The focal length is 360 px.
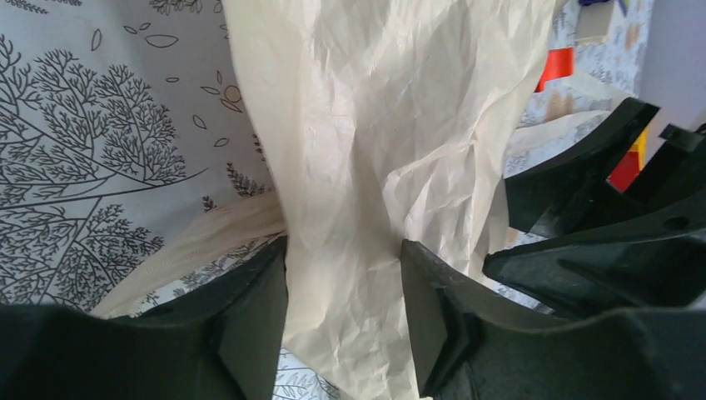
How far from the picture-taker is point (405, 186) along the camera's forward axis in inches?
5.71

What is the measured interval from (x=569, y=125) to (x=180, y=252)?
17.32 inches

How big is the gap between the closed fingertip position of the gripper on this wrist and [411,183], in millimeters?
37

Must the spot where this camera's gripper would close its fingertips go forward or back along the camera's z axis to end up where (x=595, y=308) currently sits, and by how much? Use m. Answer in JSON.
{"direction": "forward", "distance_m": 0.029}

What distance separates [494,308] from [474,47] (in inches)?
4.06

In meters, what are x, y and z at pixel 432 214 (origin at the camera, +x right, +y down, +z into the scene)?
(0.033, 0.005, 0.153)

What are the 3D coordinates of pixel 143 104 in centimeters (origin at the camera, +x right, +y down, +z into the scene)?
(-7.9, -3.7, 13.3)

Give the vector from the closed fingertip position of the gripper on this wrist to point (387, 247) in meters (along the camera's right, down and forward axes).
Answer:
(0.016, 0.000, 0.004)

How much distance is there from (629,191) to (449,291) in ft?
0.638

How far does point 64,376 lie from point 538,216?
255mm

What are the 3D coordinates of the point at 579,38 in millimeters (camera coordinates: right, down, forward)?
(248, -182, 391)

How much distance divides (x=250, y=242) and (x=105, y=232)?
0.059m

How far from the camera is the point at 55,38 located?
0.373ft

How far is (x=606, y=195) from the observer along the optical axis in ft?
0.730

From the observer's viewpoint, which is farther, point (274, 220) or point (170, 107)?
point (274, 220)

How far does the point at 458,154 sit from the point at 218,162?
0.335ft

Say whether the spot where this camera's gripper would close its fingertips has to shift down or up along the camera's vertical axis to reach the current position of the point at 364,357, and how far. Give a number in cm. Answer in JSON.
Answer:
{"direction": "down", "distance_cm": 5.2}

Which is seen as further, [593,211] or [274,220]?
[593,211]

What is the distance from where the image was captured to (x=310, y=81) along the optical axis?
0.124m

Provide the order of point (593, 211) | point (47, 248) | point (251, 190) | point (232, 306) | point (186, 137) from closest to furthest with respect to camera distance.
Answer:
1. point (232, 306)
2. point (47, 248)
3. point (186, 137)
4. point (251, 190)
5. point (593, 211)

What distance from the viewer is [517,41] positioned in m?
0.143

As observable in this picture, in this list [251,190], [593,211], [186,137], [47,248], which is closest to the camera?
[47,248]

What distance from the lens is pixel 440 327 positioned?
81 millimetres

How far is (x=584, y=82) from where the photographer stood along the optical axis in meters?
0.434

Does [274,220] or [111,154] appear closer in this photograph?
[111,154]

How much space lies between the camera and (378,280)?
157 mm

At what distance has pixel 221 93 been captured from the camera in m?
0.151
